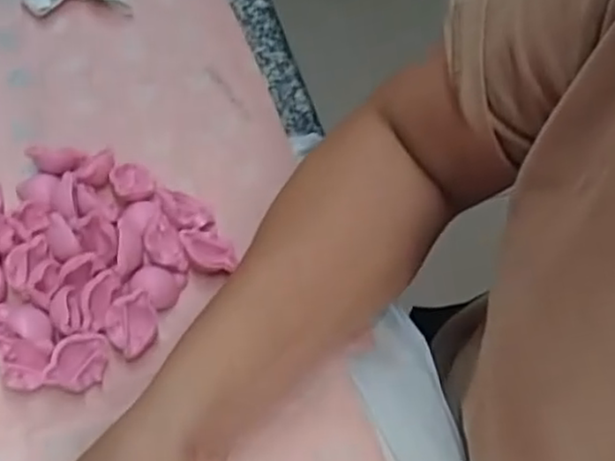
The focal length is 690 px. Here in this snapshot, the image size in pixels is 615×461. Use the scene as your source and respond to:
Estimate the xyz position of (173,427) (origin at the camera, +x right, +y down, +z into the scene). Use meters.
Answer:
(-0.058, 0.084, 0.283)

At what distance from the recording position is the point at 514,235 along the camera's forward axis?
295 millimetres

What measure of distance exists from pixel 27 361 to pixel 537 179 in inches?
10.33

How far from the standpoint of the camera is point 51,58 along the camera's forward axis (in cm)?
47.5

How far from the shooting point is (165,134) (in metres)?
0.443

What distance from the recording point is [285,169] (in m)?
0.437

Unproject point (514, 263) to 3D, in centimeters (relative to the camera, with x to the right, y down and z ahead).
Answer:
(7.9, 1.4, 29.3)

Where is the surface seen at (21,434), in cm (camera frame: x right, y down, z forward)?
(-15.3, 11.0, 34.2)

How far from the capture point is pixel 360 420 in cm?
36.1

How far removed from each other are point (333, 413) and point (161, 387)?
102 millimetres

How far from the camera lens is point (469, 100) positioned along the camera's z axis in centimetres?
31.2

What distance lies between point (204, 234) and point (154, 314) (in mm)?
57

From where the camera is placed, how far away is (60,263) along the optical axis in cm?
37.9

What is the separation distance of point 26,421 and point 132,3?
0.316m

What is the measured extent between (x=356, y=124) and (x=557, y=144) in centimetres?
12.8

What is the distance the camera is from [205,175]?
434 mm

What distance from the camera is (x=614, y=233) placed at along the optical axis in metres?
0.247
